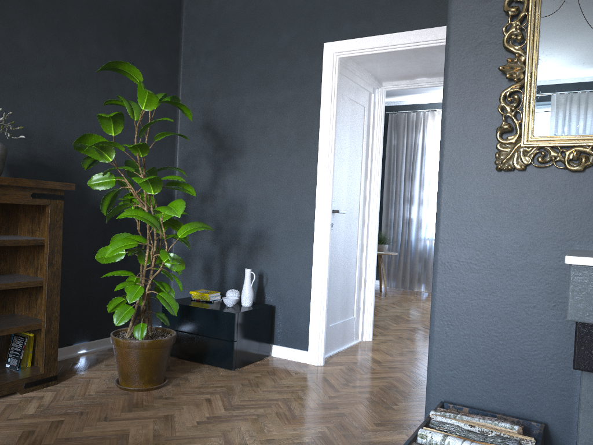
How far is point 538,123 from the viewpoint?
75.6 inches

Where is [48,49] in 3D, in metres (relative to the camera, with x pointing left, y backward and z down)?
(1.58, -3.28, -1.16)

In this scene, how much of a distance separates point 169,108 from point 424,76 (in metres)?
2.09

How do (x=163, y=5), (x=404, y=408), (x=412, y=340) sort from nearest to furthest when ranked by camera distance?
(x=404, y=408), (x=163, y=5), (x=412, y=340)

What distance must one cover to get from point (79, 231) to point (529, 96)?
2.92 meters

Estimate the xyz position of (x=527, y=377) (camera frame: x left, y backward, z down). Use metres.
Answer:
(-0.88, -1.96, 0.56)

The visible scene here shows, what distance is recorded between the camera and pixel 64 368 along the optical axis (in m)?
3.29

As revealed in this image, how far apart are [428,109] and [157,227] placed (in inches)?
245

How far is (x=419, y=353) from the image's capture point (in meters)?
4.13

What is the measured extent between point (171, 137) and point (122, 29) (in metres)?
0.89

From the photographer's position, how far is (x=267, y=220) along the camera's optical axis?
3888 mm

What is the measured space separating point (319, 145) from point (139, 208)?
1.31m

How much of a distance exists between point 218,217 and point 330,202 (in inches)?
39.5

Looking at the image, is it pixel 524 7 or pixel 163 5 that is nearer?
pixel 524 7

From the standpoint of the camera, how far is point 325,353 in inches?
152

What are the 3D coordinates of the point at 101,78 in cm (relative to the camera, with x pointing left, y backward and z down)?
(138, -364, -108)

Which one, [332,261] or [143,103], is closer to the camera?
[143,103]

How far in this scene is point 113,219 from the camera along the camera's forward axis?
3796 millimetres

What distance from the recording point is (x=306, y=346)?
12.2 feet

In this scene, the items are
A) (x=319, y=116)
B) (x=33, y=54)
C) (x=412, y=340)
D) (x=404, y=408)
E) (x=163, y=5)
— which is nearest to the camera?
(x=404, y=408)

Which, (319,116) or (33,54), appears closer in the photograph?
(33,54)

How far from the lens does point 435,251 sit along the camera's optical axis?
2129mm

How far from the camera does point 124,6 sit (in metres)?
3.78
